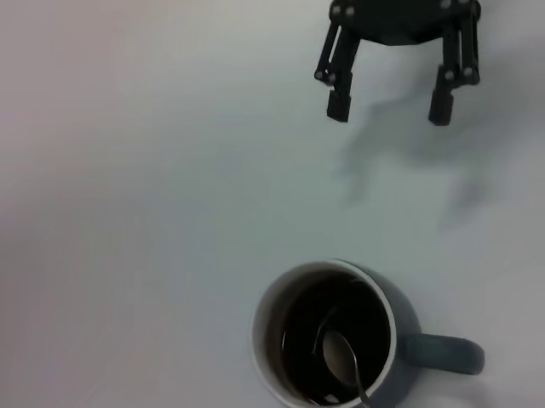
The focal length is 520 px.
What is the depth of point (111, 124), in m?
0.448
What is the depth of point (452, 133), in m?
0.334
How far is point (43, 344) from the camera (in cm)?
40.8
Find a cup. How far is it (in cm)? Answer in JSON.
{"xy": [413, 350], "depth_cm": 27.3}
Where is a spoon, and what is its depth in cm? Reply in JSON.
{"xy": [339, 356], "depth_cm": 31.3}
